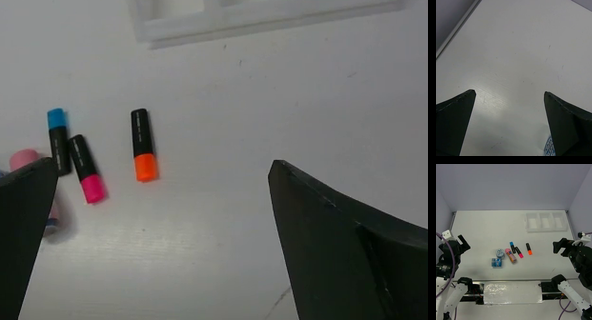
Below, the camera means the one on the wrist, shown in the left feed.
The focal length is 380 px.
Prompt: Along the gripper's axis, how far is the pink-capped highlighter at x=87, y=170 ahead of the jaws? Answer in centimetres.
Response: 19.8

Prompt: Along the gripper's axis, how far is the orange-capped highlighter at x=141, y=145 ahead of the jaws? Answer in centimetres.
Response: 22.0

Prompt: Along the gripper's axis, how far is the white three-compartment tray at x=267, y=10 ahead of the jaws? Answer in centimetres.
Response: 37.2

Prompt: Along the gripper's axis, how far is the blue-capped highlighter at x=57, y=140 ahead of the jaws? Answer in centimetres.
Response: 24.9

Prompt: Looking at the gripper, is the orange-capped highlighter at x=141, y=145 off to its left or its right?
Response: left

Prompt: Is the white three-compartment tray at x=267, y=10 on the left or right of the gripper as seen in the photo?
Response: right

